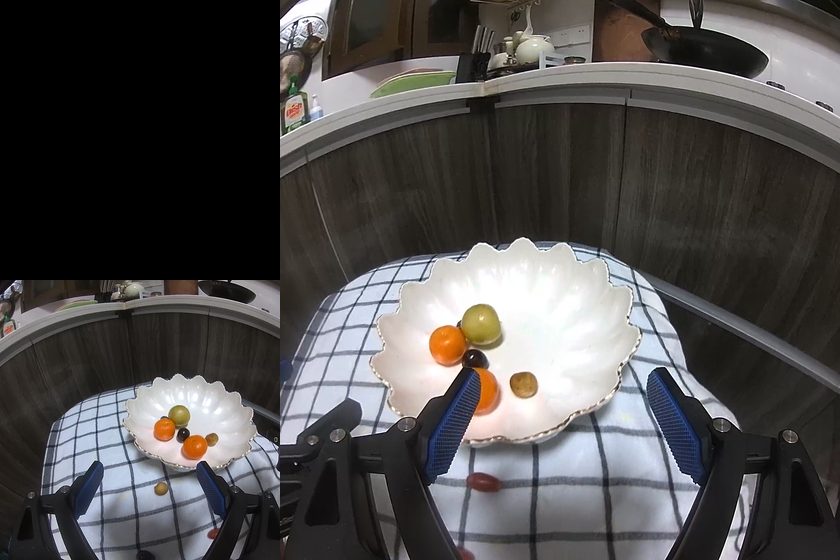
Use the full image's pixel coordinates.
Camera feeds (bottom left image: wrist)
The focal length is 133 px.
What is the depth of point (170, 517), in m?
0.17
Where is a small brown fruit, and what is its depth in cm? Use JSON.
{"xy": [212, 439], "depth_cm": 24.5}
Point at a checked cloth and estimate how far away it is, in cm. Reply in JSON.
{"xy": [100, 431], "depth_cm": 31.7}
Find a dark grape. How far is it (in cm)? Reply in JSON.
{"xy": [182, 434], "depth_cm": 26.0}
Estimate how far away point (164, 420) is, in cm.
27.0
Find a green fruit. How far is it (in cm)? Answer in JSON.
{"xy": [178, 414], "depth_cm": 27.3}
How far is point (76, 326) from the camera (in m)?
0.32
